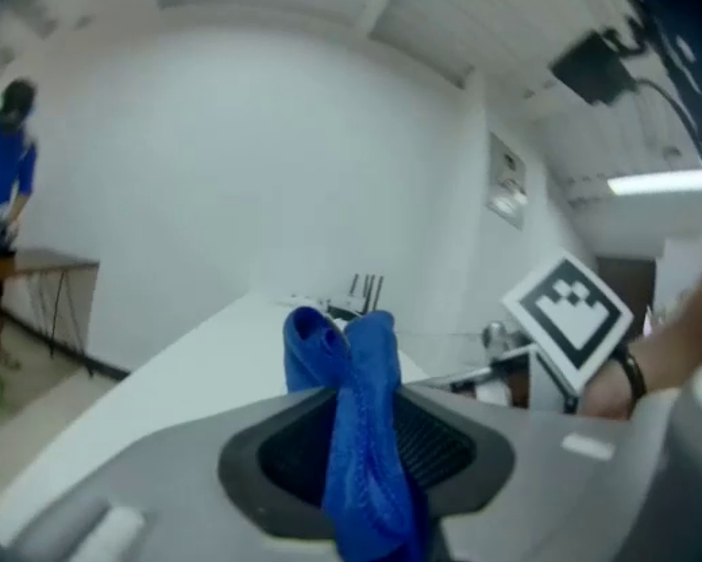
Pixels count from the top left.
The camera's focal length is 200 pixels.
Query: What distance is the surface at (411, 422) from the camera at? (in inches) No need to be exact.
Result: Roughly 3 in.
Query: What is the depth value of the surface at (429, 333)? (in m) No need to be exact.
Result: Roughly 1.17 m.
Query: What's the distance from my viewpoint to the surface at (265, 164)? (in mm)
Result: Roughly 890 mm.
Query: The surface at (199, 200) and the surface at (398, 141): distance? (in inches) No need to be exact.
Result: Roughly 44 in.
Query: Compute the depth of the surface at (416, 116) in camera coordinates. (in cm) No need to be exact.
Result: Roughly 107 cm.
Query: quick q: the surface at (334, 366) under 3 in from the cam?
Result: No.
